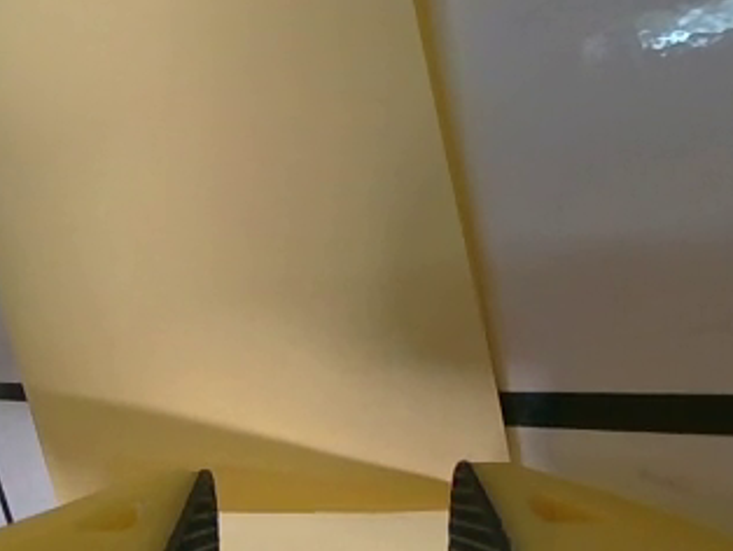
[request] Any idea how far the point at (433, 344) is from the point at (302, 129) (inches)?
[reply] 1.1 inches
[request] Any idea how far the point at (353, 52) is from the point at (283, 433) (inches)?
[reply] 2.1 inches
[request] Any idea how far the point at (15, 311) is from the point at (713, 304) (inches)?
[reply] 5.0 inches
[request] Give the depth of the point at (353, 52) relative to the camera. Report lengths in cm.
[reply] 9.8 centimeters
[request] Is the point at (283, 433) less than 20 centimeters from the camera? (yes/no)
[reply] Yes
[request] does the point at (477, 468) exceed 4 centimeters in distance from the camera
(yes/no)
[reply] Yes
